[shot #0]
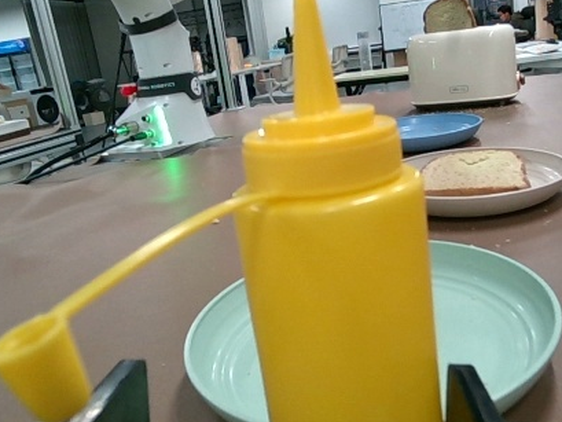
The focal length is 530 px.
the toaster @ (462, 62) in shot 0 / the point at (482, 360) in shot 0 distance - 93.8 centimetres.
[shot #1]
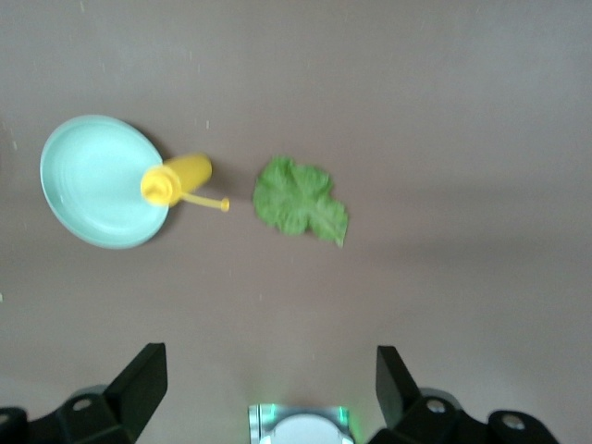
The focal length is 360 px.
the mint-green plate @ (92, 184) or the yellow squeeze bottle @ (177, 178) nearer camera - The yellow squeeze bottle.
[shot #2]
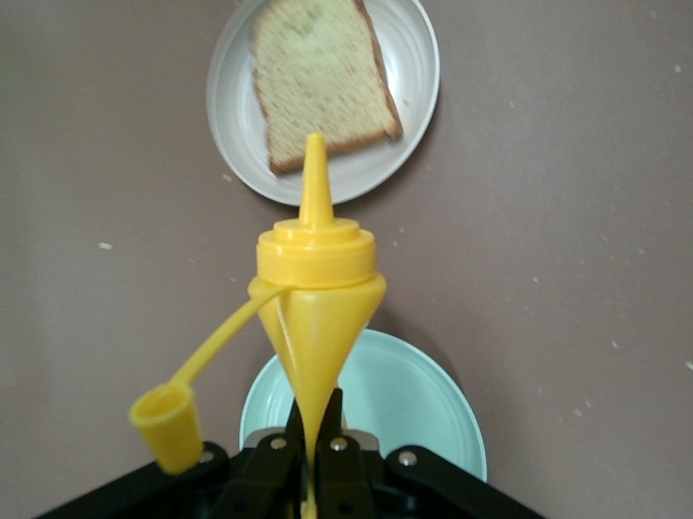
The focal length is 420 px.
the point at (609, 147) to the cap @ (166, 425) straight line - 32.8 centimetres.
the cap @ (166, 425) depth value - 9.0 centimetres.
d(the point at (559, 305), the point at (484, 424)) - 10.6 centimetres.
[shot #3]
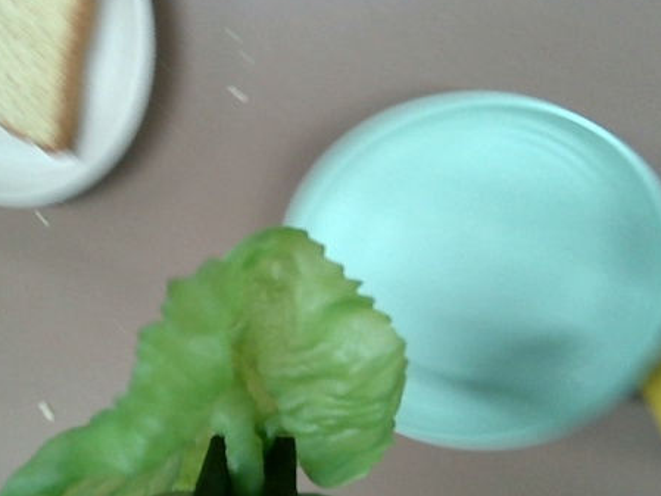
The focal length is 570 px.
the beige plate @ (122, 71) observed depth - 30.0 centimetres.
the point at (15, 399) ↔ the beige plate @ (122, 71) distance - 27.0 centimetres.
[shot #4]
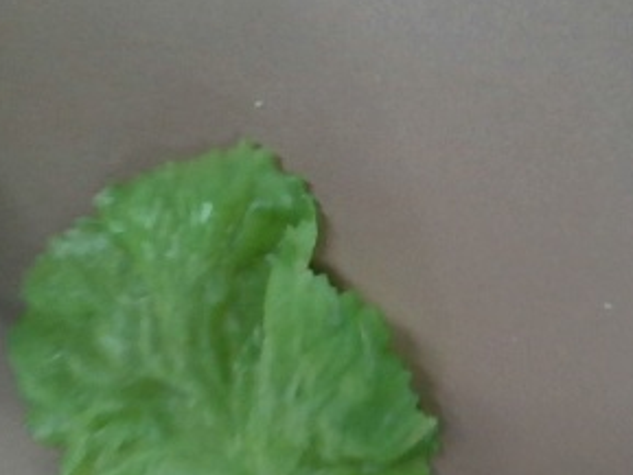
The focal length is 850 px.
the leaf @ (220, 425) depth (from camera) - 22.1 centimetres.
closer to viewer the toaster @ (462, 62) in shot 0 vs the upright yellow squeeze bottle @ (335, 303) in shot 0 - The upright yellow squeeze bottle.
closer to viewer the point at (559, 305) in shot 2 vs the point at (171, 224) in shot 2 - The point at (559, 305) in shot 2.
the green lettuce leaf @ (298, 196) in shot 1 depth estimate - 54.3 centimetres.
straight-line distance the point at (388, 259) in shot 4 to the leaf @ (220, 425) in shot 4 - 6.2 centimetres.
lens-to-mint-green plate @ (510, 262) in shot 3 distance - 31.2 centimetres.
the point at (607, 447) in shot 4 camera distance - 20.4 centimetres.
